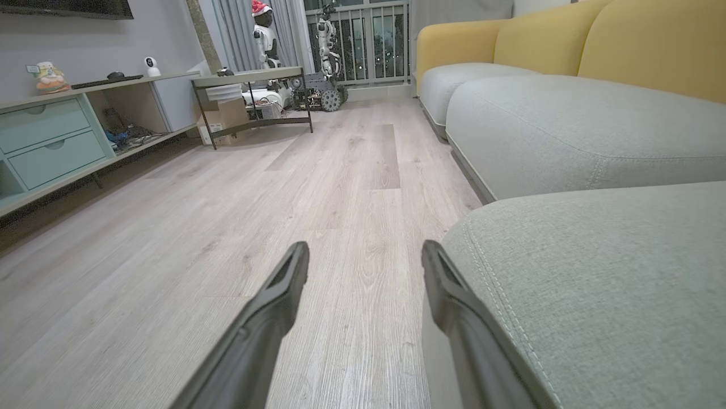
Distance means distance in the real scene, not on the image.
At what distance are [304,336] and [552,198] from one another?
1.760 feet

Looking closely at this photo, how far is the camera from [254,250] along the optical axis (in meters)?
0.92

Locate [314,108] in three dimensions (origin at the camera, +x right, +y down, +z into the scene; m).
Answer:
(-0.530, -1.071, 3.133)

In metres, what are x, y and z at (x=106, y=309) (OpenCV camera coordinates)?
(-0.683, 0.279, 0.740)

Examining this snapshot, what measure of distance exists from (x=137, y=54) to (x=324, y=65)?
161.6cm

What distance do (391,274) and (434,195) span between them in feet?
1.59

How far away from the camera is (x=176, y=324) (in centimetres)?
67.6

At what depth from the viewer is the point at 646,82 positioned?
0.96m

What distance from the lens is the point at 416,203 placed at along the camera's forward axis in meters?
1.09

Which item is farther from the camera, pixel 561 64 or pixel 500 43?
pixel 500 43

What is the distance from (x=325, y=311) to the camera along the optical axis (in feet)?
2.21

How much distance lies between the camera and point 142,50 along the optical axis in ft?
6.86

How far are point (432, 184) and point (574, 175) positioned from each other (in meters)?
0.71

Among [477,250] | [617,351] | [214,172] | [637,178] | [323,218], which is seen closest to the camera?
[617,351]

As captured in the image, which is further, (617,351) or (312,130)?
(312,130)

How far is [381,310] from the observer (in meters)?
0.66

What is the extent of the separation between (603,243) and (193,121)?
2.41 metres

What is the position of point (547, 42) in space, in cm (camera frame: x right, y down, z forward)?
(103.4, -91.4, 156.0)

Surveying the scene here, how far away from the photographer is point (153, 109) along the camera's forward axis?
1806 millimetres

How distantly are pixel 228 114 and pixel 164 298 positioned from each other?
5.536ft

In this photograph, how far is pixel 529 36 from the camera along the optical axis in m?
1.76

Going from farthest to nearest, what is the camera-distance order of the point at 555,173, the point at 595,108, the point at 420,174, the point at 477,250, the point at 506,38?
1. the point at 506,38
2. the point at 420,174
3. the point at 595,108
4. the point at 555,173
5. the point at 477,250

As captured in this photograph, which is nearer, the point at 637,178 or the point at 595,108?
the point at 637,178
